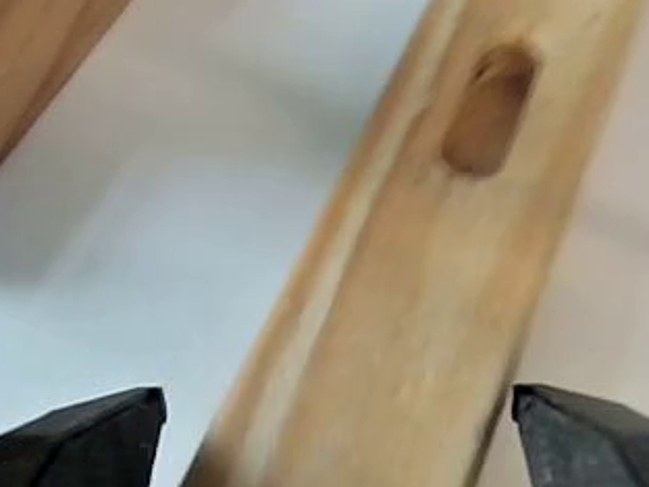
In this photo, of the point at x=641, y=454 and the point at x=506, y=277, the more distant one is the point at x=506, y=277.
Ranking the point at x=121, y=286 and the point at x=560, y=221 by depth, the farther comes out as the point at x=121, y=286.
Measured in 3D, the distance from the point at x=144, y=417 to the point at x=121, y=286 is 1.9 inches.
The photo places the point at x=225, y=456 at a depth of 3.5 inches.
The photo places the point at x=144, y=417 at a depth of 3.5 inches.
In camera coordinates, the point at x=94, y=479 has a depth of 2.8 inches.
